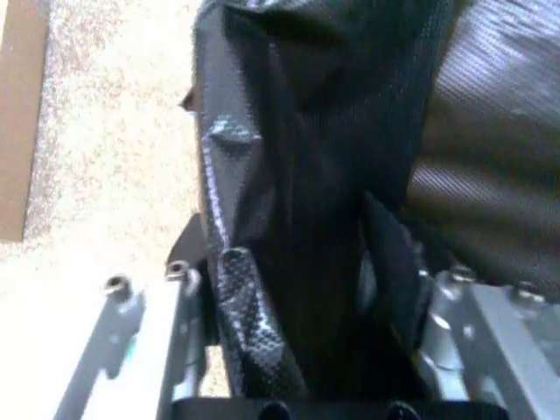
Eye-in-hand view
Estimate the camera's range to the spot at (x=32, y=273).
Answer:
The spot at (x=32, y=273) sits about 275mm away.
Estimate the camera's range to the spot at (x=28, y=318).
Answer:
The spot at (x=28, y=318) sits about 271mm away.
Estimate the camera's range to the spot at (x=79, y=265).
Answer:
The spot at (x=79, y=265) sits about 284mm away.
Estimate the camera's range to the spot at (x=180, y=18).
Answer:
The spot at (x=180, y=18) sits about 330mm away.
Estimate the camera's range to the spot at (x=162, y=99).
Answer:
The spot at (x=162, y=99) sits about 317mm away.
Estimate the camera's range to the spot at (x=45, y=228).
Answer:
The spot at (x=45, y=228) sits about 280mm away.
